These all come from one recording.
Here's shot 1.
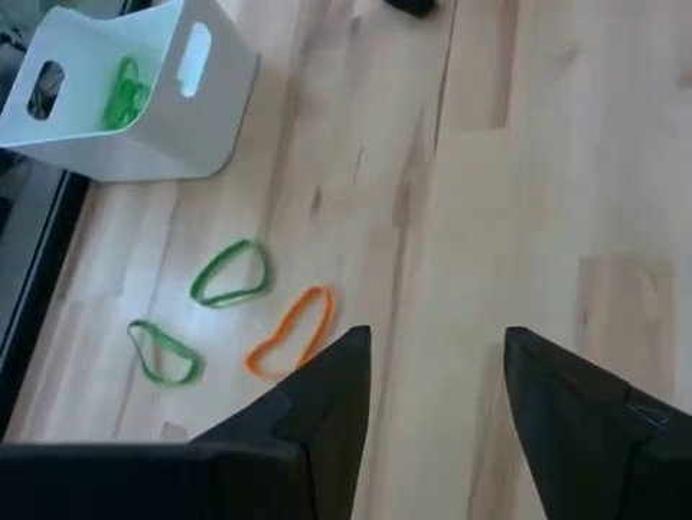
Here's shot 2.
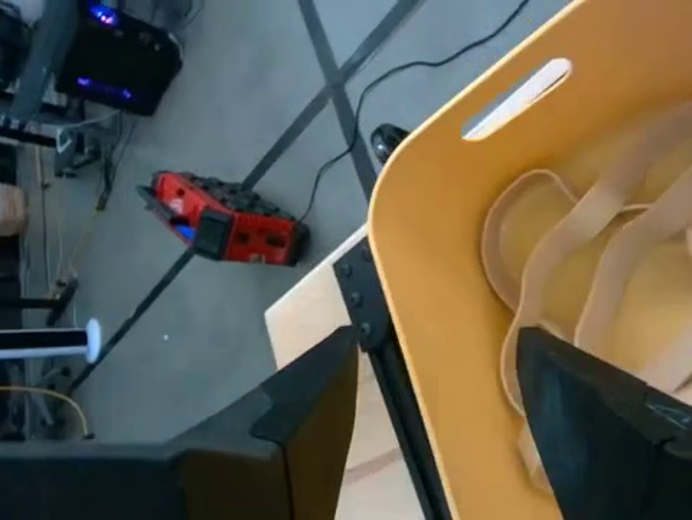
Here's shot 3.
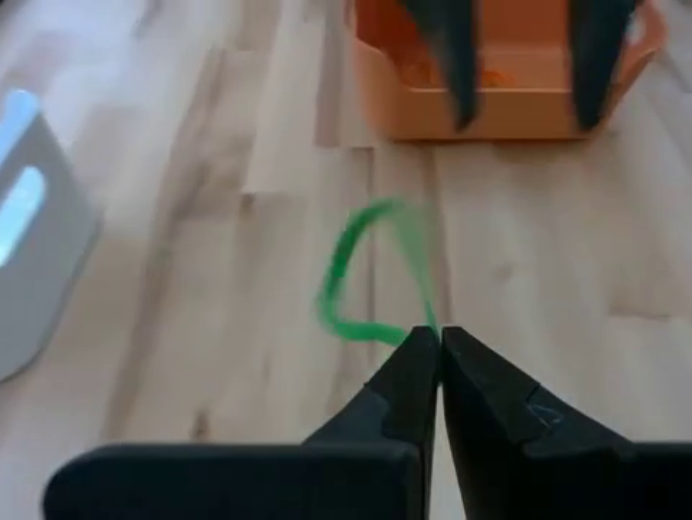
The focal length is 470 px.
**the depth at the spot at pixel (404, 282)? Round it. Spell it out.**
Twenty-seven centimetres.

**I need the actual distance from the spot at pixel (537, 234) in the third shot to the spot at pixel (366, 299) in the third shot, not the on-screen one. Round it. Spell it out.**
Eleven centimetres.

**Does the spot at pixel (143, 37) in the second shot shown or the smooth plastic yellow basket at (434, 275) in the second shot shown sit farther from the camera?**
The spot at pixel (143, 37) in the second shot shown.

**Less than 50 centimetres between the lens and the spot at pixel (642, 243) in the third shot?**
Yes.

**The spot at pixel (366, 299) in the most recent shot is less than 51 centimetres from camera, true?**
Yes.

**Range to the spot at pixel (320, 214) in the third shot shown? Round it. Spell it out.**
Thirty centimetres.

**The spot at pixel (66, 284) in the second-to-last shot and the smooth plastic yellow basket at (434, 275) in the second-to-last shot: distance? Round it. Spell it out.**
Four hundred twenty-four centimetres.

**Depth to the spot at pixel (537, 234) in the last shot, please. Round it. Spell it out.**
Twenty-eight centimetres.

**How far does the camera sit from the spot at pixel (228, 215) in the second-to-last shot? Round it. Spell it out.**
One hundred forty-six centimetres.

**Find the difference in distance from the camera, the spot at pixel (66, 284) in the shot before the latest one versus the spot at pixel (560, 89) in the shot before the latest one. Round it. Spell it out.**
Three hundred sixty-seven centimetres.

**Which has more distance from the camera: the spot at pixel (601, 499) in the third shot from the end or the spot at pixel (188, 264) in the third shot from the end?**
The spot at pixel (188, 264) in the third shot from the end.

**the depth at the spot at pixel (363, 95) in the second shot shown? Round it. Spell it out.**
One hundred fifty-four centimetres.

